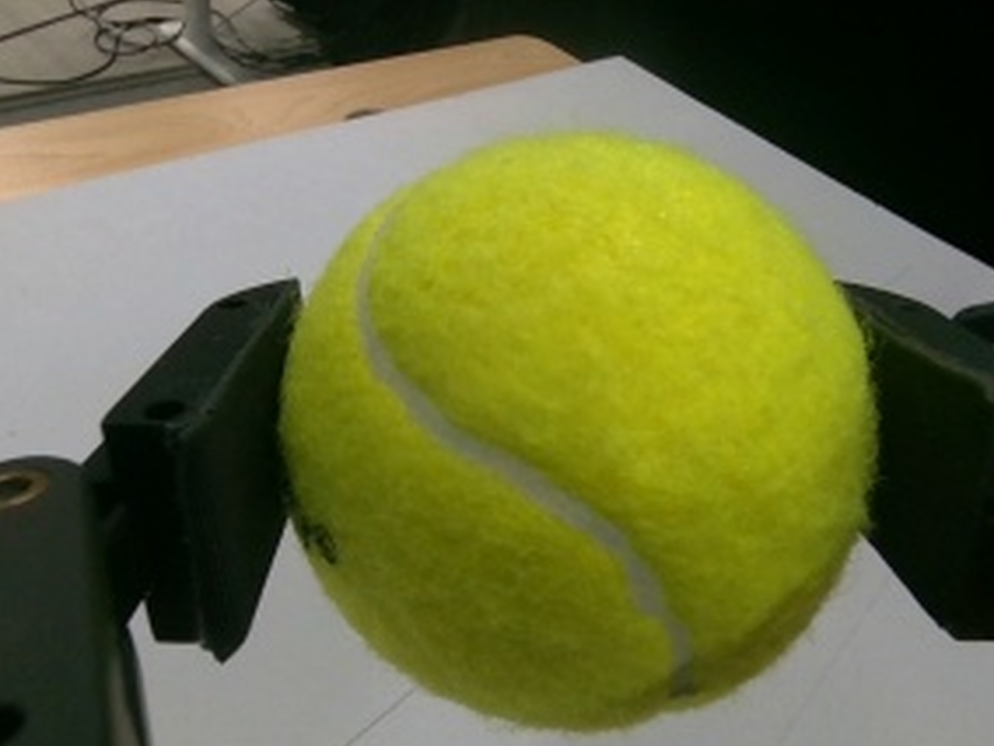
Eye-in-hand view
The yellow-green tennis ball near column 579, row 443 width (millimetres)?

About 53 millimetres

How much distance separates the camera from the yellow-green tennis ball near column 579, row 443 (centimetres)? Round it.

About 5 centimetres

